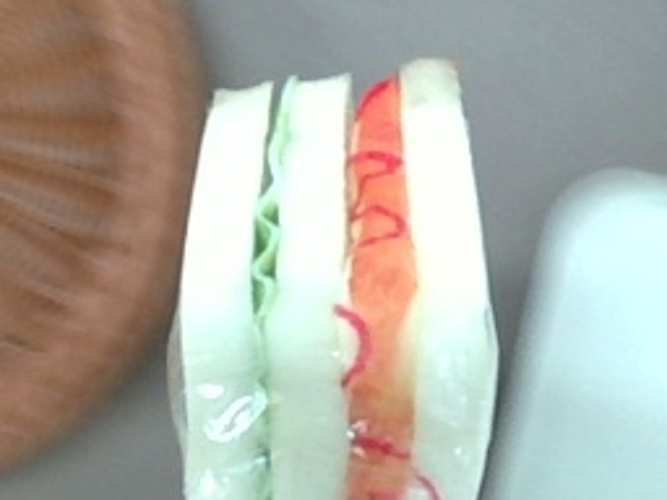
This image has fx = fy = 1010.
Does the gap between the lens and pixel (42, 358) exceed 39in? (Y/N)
N
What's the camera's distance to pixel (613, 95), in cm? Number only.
42.7
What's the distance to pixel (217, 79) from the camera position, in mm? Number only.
443
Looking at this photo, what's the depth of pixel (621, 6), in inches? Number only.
16.7
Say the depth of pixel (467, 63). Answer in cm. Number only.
43.2
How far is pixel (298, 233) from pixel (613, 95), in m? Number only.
0.307
